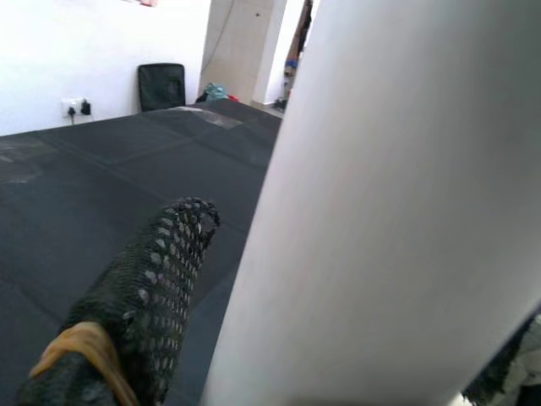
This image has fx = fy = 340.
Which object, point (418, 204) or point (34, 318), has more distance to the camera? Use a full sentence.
Of point (418, 204) and point (34, 318), the one with the larger depth is point (34, 318).
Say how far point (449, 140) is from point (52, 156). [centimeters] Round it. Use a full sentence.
Point (52, 156) lies at a distance from point (449, 140) of about 52 cm.
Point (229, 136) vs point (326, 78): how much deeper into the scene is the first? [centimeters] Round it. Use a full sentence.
The additional distance from the camera to point (229, 136), beyond point (326, 78), is 68 cm.
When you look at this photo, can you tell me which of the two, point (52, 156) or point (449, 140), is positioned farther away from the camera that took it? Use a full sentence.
Measured from the camera, the farther of point (52, 156) and point (449, 140) is point (52, 156).
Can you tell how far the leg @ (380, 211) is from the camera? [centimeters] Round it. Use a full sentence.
The leg @ (380, 211) has a depth from the camera of 5 cm.
